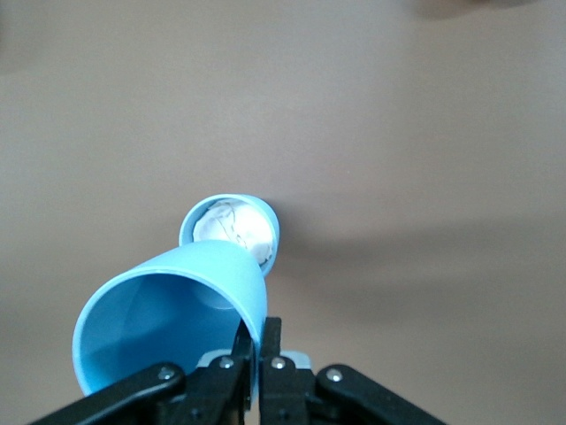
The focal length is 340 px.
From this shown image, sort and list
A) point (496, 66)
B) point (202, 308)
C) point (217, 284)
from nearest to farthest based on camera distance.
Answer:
point (217, 284), point (202, 308), point (496, 66)

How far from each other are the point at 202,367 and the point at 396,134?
11.98 inches

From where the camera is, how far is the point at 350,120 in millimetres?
354

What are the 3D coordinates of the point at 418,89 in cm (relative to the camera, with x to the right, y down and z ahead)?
(13.5, -12.5, 34.4)

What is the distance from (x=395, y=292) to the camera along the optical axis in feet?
1.220

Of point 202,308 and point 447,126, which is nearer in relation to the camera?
point 202,308

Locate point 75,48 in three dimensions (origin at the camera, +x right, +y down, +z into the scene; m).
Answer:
(-0.228, -0.180, 0.369)

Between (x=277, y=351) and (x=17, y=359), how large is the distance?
460 millimetres

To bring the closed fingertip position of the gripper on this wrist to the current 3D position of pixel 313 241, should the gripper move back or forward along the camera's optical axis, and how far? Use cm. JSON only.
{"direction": "forward", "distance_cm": 20.9}

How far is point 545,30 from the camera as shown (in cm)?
32.8

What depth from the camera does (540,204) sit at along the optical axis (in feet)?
1.140

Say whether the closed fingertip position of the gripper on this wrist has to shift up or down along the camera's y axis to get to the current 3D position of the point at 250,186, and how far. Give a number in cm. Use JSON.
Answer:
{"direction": "up", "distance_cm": 8.9}

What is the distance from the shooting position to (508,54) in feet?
1.093

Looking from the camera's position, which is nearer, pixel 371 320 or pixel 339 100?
pixel 339 100

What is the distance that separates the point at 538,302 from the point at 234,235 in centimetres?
33.1

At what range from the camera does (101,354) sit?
145mm

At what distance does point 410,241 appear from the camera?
0.364m

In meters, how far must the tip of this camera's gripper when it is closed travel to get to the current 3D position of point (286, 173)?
0.227

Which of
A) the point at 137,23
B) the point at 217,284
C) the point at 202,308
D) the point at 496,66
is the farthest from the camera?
the point at 137,23

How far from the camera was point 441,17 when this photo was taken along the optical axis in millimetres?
334

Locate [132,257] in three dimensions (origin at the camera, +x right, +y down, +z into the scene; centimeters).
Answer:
(-17.6, 5.0, 39.3)

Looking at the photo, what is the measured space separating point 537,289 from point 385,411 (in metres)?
0.359

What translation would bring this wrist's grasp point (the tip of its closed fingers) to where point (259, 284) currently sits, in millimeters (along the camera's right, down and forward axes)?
(-3, -22, 19)

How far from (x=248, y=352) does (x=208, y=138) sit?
283 mm

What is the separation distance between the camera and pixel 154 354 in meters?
0.175

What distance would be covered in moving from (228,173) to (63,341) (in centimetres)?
29.3

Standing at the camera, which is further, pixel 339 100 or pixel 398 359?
pixel 398 359
